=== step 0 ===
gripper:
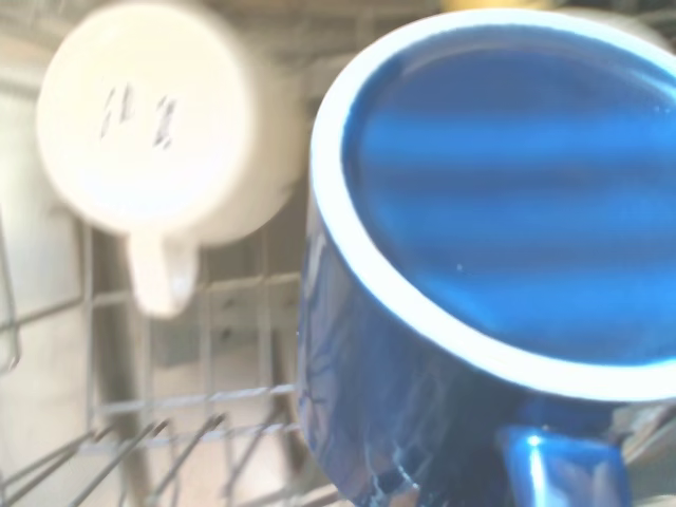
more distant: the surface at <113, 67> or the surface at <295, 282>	the surface at <295, 282>
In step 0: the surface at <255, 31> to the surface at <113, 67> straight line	3.3 inches
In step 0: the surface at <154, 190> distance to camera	10.4 inches
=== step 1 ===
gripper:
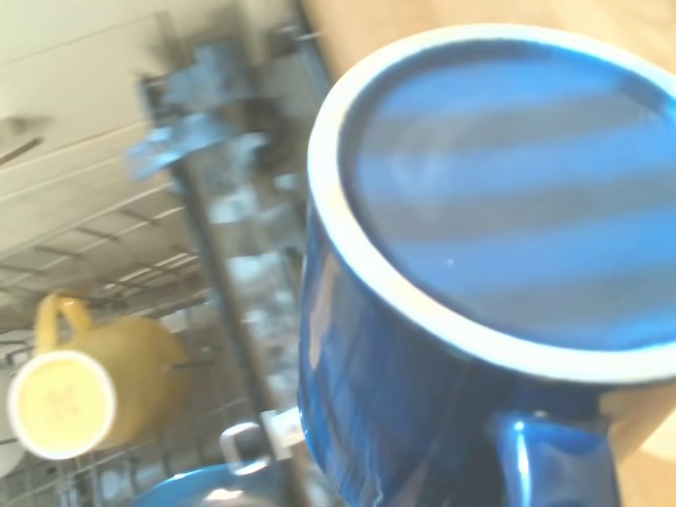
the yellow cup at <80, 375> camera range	18.0 inches
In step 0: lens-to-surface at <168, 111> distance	10.3 inches
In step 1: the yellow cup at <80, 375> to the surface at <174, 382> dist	3.7 inches
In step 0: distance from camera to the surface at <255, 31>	12.6 inches
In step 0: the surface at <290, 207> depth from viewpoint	14.2 inches
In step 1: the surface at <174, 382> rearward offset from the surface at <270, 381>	7.8 inches
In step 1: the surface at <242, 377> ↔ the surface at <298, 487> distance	2.6 inches
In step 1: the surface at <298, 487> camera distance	13.1 inches
